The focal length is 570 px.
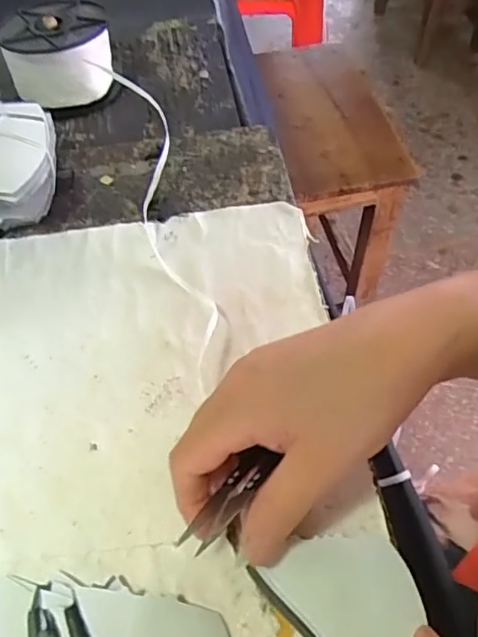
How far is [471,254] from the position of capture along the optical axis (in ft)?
4.402

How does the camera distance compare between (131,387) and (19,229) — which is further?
(19,229)

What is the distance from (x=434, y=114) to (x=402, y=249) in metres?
0.573

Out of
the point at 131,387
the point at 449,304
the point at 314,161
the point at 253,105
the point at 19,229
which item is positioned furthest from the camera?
the point at 314,161

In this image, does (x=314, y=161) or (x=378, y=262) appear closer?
(x=314, y=161)

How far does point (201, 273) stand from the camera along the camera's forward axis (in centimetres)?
38.3

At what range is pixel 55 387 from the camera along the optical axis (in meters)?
0.337

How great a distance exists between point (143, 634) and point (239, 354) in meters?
0.162

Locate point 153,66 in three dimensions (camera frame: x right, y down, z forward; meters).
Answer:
(-0.079, -0.233, 0.531)

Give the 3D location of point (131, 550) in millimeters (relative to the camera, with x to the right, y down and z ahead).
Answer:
(-55, 118, 283)

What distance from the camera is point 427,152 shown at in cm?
165.2

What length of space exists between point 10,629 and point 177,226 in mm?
267

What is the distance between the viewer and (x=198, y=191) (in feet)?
1.409

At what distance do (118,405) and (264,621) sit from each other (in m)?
0.139

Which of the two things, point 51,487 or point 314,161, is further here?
point 314,161

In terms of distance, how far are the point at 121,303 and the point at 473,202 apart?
132.7 cm

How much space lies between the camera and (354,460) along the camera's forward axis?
24.6 cm

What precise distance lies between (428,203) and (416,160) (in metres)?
0.153

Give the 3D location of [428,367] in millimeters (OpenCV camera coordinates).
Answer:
(81, 21, 248)

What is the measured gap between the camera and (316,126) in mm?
855

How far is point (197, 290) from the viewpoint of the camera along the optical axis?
37.5 centimetres

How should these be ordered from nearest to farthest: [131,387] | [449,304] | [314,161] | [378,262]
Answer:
[449,304] < [131,387] < [314,161] < [378,262]

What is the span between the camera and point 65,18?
1.566ft
